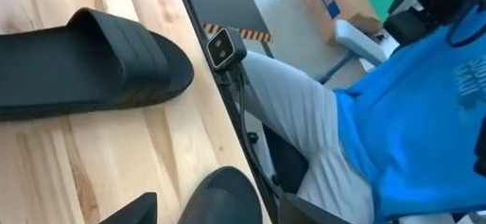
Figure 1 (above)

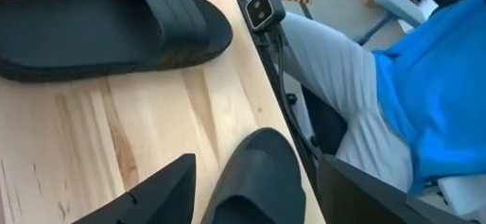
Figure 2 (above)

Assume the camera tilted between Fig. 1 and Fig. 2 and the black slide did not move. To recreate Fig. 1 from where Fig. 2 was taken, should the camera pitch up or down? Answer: up
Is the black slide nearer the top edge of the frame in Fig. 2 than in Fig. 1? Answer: yes
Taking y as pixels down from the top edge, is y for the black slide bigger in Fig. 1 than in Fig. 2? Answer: yes
